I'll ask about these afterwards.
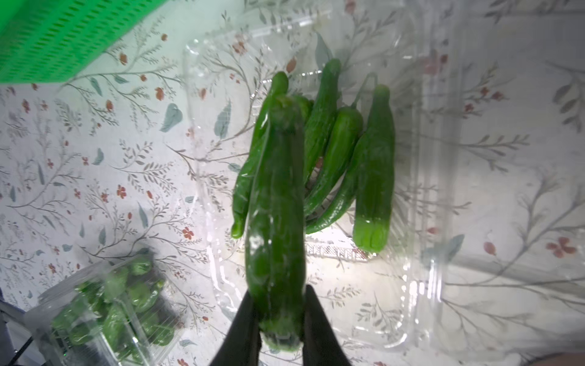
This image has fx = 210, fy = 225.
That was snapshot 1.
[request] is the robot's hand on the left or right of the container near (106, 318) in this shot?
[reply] right
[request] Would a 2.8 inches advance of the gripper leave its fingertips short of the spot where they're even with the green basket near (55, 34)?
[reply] Yes.
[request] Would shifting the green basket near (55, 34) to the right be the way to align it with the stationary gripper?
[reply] Yes.
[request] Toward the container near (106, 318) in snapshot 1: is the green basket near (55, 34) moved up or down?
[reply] down
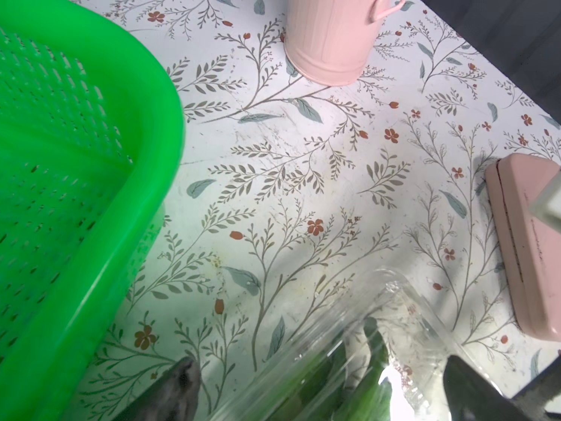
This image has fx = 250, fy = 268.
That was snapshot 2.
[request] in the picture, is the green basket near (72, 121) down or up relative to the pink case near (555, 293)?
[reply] up
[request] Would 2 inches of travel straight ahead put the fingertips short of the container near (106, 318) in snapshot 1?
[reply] Yes.
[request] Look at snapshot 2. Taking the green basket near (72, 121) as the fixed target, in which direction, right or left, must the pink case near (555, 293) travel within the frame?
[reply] left
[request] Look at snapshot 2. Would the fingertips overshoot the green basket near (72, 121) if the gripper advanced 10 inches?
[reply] Yes.
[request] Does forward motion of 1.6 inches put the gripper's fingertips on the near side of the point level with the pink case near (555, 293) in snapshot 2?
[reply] Yes.
